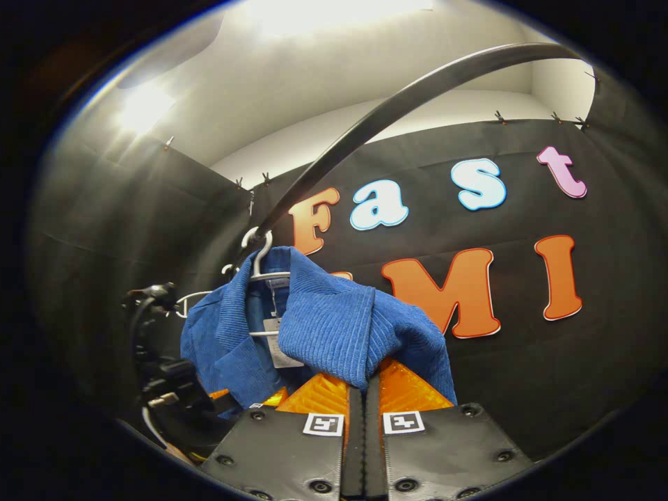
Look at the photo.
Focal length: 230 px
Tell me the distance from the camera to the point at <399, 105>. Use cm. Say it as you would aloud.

eleven centimetres

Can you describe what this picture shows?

A gripper with orange fingers is at a blue ribbed garment on a white hanger, in front of a black backdrop with large colourful letters on it.

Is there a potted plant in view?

No, there isn't.

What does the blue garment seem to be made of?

Ribbed fabric, like corduroy.

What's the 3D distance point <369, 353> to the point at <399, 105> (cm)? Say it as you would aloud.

eighteen centimetres

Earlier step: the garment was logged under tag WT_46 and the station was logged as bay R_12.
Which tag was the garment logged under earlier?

The garment was logged under tag WT_46.

